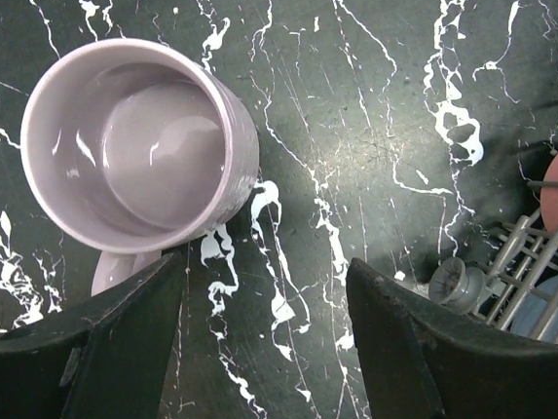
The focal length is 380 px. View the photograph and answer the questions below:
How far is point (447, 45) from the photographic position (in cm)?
23.4

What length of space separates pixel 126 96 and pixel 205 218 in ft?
0.37

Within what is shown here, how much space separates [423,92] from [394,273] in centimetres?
11.5

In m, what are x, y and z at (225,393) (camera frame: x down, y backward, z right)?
(0.126, -0.259, -0.037)

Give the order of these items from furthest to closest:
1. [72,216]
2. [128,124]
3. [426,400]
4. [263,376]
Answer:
[263,376]
[128,124]
[72,216]
[426,400]

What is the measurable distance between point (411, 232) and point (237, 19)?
17.1cm

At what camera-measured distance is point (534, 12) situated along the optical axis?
0.758 ft

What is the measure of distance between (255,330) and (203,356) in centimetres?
4.1

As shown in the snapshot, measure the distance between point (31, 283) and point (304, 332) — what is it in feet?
0.61

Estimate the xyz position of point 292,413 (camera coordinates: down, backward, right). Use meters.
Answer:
(0.141, -0.260, 0.009)

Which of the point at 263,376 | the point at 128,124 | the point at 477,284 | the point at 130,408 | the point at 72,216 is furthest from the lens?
the point at 263,376

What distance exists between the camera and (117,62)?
0.549 feet

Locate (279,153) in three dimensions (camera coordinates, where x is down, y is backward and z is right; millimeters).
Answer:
(-35, -241, 0)

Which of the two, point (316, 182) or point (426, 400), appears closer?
point (426, 400)

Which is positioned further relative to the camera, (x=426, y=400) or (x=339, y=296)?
(x=339, y=296)

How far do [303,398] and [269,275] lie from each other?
0.09 m

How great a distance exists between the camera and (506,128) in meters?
0.24

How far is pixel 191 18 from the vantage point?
23.3cm

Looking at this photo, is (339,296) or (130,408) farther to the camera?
(339,296)

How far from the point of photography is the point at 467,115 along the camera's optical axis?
238 millimetres

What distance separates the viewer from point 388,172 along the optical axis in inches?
9.53

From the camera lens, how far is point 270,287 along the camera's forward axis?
251mm

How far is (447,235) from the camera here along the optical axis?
0.25m
